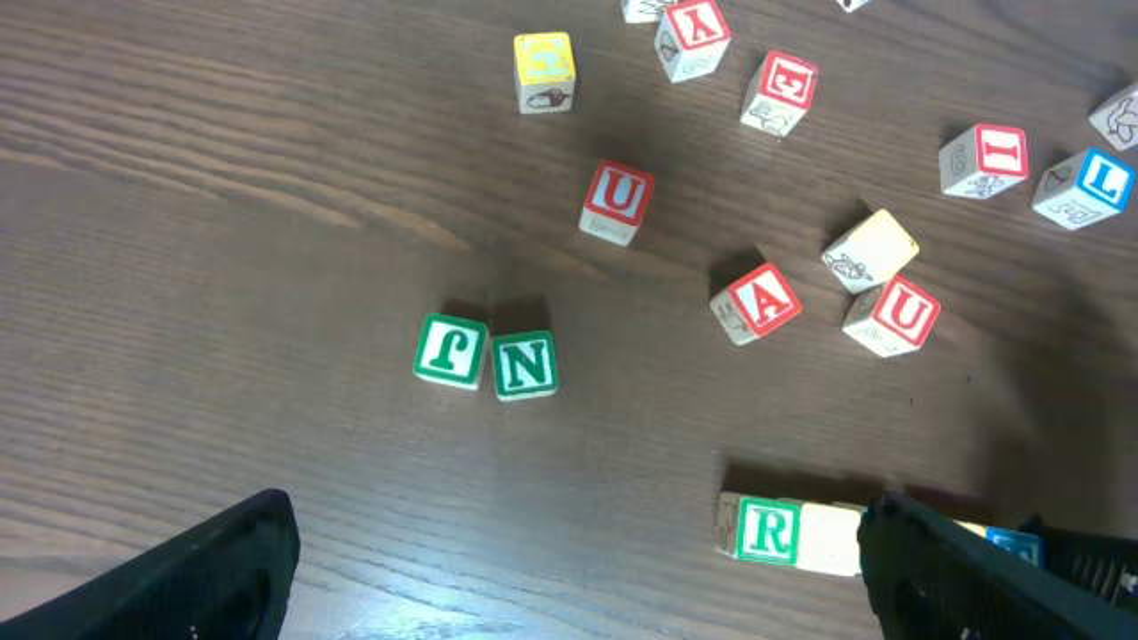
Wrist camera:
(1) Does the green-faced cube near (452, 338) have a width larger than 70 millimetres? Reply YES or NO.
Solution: NO
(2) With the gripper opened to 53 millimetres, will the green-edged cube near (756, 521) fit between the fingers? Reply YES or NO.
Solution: YES
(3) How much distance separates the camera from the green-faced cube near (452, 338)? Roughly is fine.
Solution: ~273 millimetres
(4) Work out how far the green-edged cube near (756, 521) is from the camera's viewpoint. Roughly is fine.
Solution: ~269 millimetres
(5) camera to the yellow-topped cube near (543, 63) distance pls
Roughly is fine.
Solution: ~306 millimetres
